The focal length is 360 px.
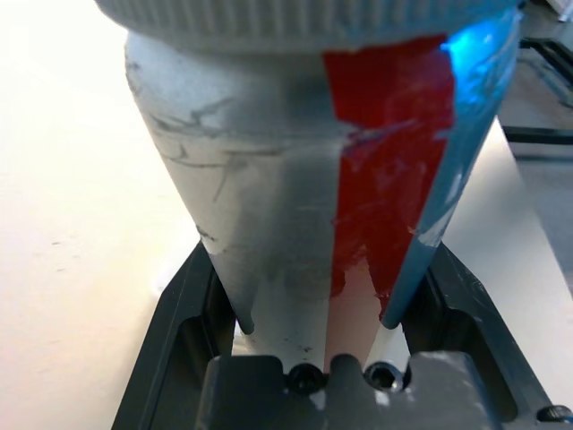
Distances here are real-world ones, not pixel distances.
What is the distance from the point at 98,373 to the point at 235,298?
142 millimetres

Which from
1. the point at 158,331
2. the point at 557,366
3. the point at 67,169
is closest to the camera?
the point at 158,331

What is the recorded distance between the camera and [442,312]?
79mm

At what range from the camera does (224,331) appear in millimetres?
92

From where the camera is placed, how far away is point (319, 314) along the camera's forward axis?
80 millimetres

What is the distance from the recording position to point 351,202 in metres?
0.056

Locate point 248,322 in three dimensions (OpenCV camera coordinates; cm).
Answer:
(-1.0, 2.8, 9.2)

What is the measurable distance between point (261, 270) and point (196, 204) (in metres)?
0.018

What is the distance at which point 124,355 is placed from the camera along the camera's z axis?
18.9 centimetres

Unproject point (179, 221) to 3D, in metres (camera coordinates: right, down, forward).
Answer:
(-0.076, 0.003, 0.253)

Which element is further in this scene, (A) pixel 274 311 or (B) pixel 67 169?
(B) pixel 67 169

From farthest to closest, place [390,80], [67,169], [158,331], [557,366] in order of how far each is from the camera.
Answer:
[67,169]
[557,366]
[158,331]
[390,80]

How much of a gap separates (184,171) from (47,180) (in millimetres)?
270

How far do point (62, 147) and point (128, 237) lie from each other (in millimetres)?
125

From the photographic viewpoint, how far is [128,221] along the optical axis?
0.823ft

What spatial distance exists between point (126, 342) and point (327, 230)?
0.176m

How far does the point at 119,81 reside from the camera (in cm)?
38.4

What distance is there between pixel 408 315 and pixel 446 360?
0.034 meters

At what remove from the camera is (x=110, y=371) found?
183 millimetres

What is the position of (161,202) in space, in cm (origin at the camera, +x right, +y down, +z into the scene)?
(-9.4, -1.1, 26.6)

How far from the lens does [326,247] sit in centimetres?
6.3

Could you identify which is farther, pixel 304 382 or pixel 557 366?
pixel 557 366
